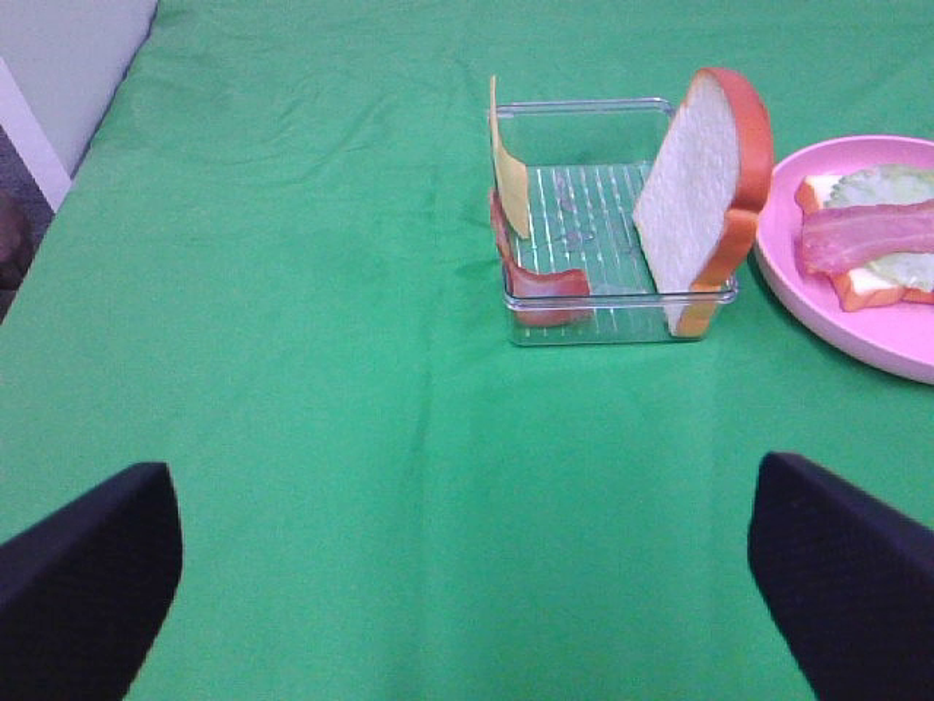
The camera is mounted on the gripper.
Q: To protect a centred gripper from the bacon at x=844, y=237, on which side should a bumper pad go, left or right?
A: right
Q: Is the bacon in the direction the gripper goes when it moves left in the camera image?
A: no
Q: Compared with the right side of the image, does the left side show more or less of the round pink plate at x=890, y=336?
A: less
